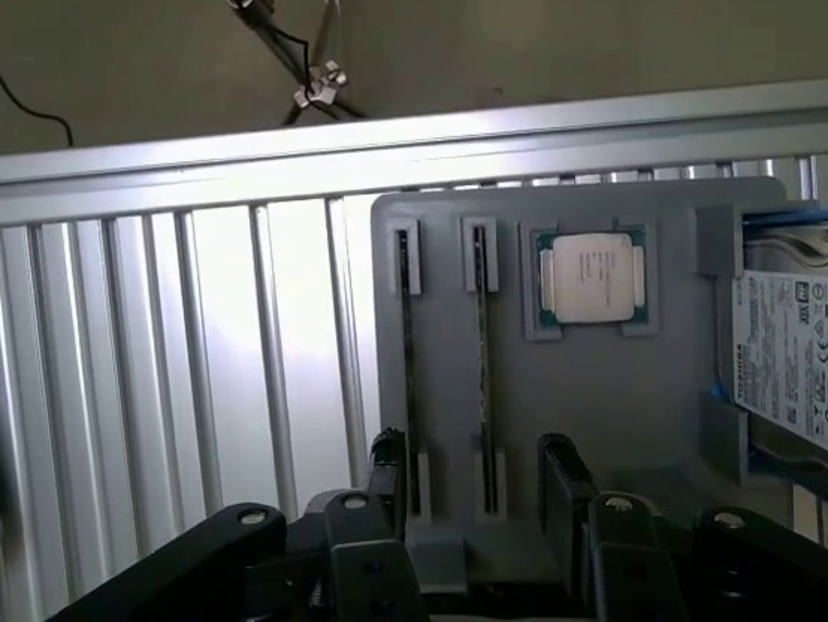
please estimate depth for the square processor at column 591, row 272
A rough figure will do. Reply in plain English.
Answer:
In camera coordinates, the square processor at column 591, row 272 has a depth of 278 mm.
The square processor at column 591, row 272: how wide? A rough figure will do. Reply in plain English.
Answer:
To grasp the square processor at column 591, row 272, the gripper must open about 49 mm.
